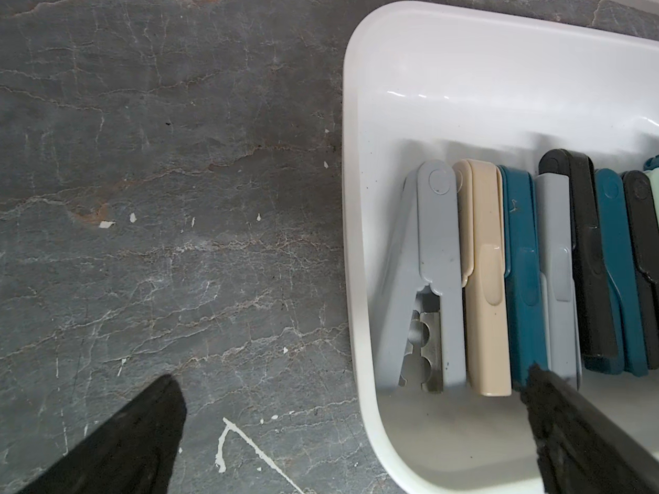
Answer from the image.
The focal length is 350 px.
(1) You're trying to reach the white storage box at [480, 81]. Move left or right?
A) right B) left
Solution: A
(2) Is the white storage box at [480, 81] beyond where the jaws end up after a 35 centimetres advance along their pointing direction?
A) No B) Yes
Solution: A
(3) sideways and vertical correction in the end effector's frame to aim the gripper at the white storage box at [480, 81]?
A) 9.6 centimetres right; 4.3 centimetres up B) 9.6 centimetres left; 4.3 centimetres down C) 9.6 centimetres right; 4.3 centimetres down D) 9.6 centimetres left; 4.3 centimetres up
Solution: A
